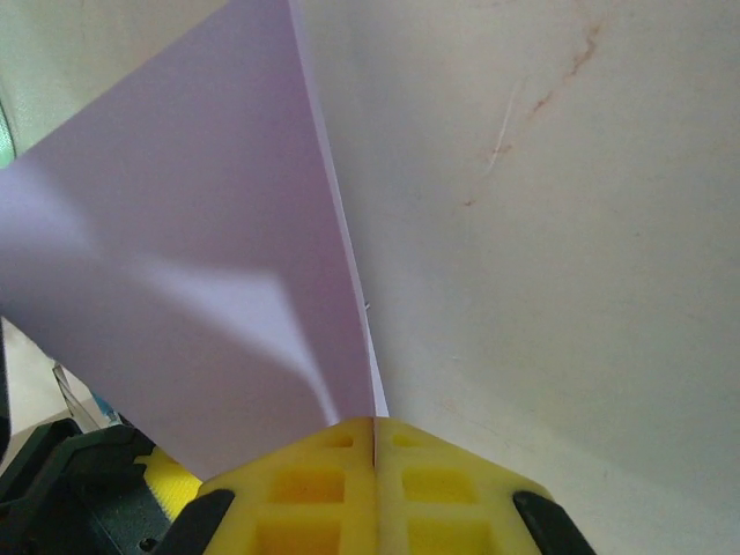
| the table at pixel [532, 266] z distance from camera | 8.2 cm |
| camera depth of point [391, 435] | 8.2 cm |
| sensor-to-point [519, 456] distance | 10.0 cm |
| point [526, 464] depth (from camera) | 10.0 cm |
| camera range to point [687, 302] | 6.7 cm |
